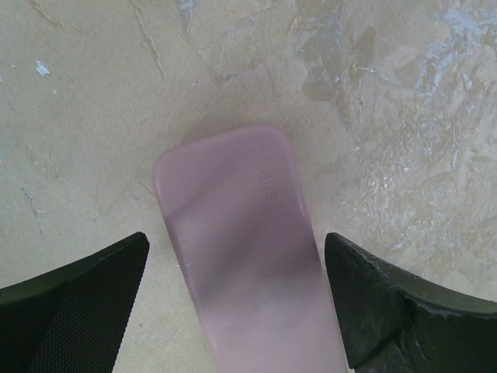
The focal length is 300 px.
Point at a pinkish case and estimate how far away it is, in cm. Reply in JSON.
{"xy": [228, 188], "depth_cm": 13.9}
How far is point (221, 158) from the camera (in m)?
0.14
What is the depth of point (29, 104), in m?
0.16
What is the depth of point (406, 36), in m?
0.16
